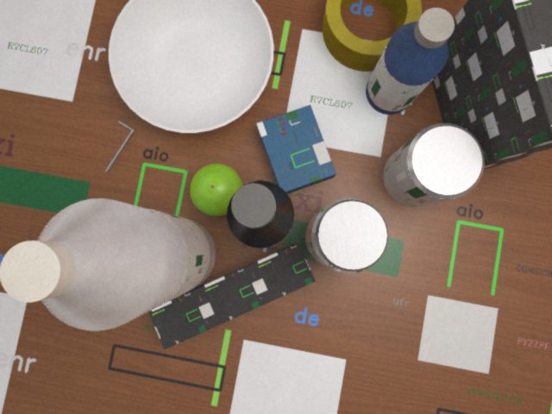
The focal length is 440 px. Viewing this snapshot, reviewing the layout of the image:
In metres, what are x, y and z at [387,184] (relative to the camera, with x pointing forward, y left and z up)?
(0.510, -0.129, 0.026)

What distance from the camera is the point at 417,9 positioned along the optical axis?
1.629ft

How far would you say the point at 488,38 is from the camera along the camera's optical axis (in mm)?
396

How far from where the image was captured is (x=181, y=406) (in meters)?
0.512

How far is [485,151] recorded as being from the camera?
1.474 feet

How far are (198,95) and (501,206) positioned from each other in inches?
15.27

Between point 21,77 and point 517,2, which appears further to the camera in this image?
point 21,77

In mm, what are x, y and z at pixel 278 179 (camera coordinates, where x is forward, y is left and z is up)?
(505, -2, 31)

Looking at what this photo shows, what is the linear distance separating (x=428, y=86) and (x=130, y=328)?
1.512 feet

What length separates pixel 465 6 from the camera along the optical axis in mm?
421

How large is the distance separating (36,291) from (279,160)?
0.329m

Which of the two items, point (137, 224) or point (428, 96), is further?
point (428, 96)

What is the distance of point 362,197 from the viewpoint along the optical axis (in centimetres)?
52.8

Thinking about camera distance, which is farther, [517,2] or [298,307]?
[298,307]

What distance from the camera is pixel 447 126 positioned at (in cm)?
42.2

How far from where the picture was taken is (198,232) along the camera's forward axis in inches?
18.12

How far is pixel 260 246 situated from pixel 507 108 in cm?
25.2
